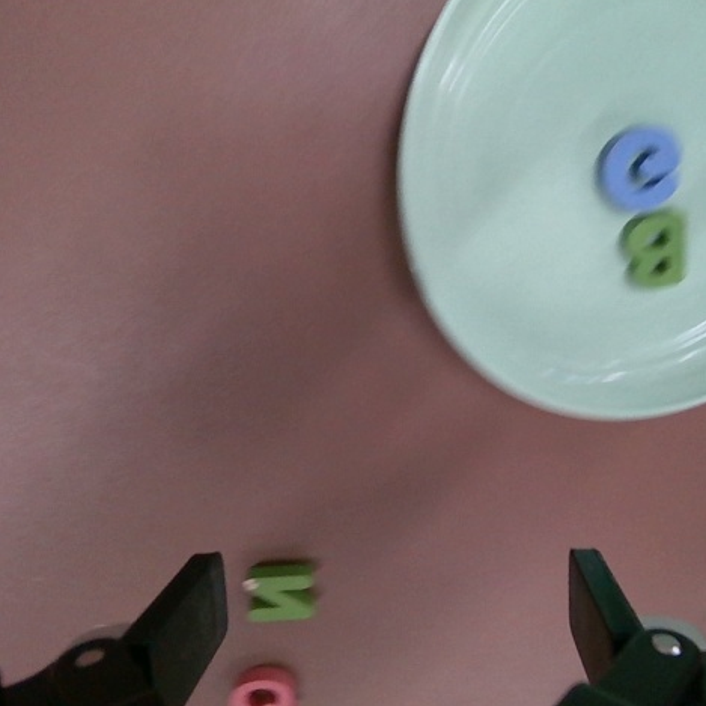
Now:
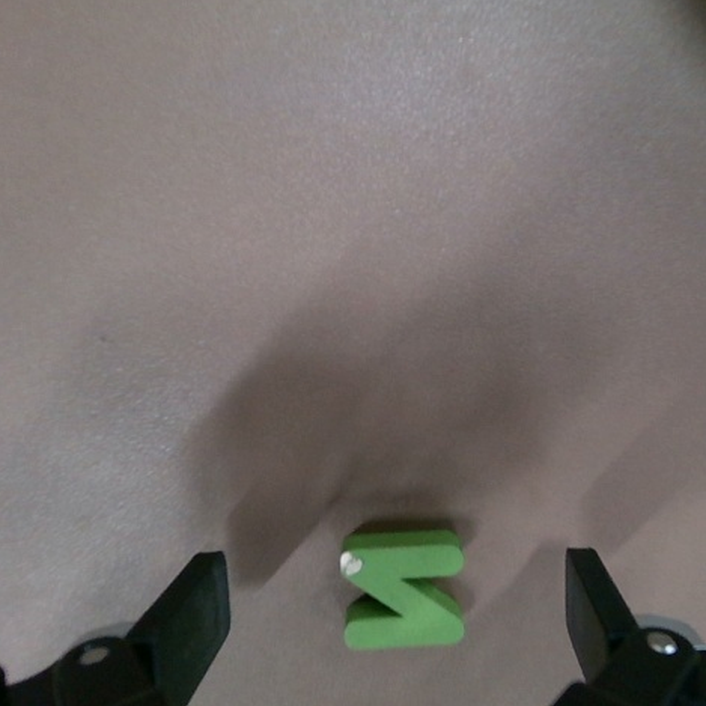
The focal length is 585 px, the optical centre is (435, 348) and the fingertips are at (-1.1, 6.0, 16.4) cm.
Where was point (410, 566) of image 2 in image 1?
[283, 585]
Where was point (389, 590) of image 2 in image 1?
[272, 596]
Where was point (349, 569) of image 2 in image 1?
[251, 587]
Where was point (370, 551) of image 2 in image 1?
[261, 579]
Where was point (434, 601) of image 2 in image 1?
[296, 599]
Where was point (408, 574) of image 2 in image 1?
[282, 588]
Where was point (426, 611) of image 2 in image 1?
[292, 604]
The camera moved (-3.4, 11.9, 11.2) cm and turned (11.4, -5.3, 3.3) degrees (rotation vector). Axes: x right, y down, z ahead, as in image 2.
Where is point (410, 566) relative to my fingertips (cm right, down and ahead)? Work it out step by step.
In image 1: (283, 585)
Lens distortion: small
With the camera's turn undone = (283, 585) rotated by (-11.4, 5.3, -3.3) degrees = (345, 736)
Parallax in y = 736 - 566 = 170 px
Pixels from centre = 736 - 348 = 388 px
Depth = (focal length * move down - pixels from centre * move ahead) / parallax = (585 * 11.9 - 388 * 11.2) / 170 = (6961.5 - 4345.6) / 170 = 2615.9 / 170 = 15.4 cm
Right of the camera = (x - centre x) * depth / focal length = (410 - 435) * 15.4 / 585 = -0.7 cm
Down from the camera = (y - centre y) * depth / focal length = (566 - 348) * 15.4 / 585 = 5.7 cm
Offset = (right, down, depth) - fingertips = (-0.7, 5.7, 15.4) - (-1.1, 6.0, 16.4) = (0.4, -0.3, -1.0) cm
Would the fingertips close on that exact spot? yes
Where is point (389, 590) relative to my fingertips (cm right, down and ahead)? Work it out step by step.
In image 1: (272, 596)
Lens distortion: small
With the camera's turn undone = (272, 596) rotated by (-11.4, 5.3, -3.3) degrees = (333, 749)
Parallax in y = 749 - 590 = 159 px
Pixels from centre = 749 - 348 = 401 px
Depth = (focal length * move down - pixels from centre * move ahead) / parallax = (585 * 11.9 - 401 * 11.2) / 159 = (6961.5 - 4491.2) / 159 = 2470.3 / 159 = 15.5 cm
Right of the camera = (x - centre x) * depth / focal length = (389 - 435) * 15.5 / 585 = -1.2 cm
Down from the camera = (y - centre y) * depth / focal length = (590 - 348) * 15.5 / 585 = 6.4 cm
Offset = (right, down, depth) - fingertips = (-1.2, 6.4, 15.5) - (-1.1, 6.0, 16.4) = (-0.1, 0.4, -0.9) cm
Would the fingertips close on that exact spot? yes
